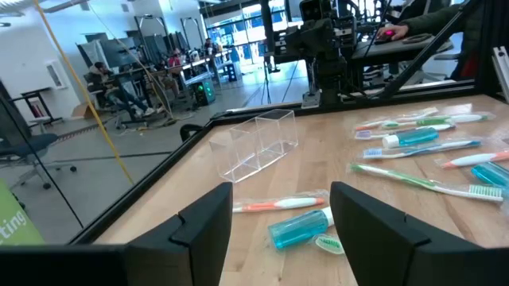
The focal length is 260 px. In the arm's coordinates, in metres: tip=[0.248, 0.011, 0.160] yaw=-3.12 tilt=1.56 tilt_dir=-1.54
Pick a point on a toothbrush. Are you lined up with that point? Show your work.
Toothbrush: pixel (478, 191)
Spot straight below the gripper: below the image
Offset right in the image ~ 0.234 m
Offset up in the image ~ 0.176 m
Image right, in the arm's axes = (cos(yaw), sin(yaw)) = (cos(-3.12), sin(-3.12)) = (-1.000, -0.022)
Image up, in the arm's axes = (-sin(yaw), cos(yaw)) = (0.022, -1.000)
Move = offset right * image right + offset up * image up = 0.234 * (-1.000, -0.022) + 0.176 * (0.022, -1.000) = (-0.230, -0.181) m
Target = tip + move = (0.248, 0.011) + (-0.230, -0.181) = (0.018, -0.170) m
Distance to move = sqrt((-0.230)**2 + (-0.181)**2) = 0.293 m
Lined up (within 0.02 m)? 0.293 >= 0.02, so no
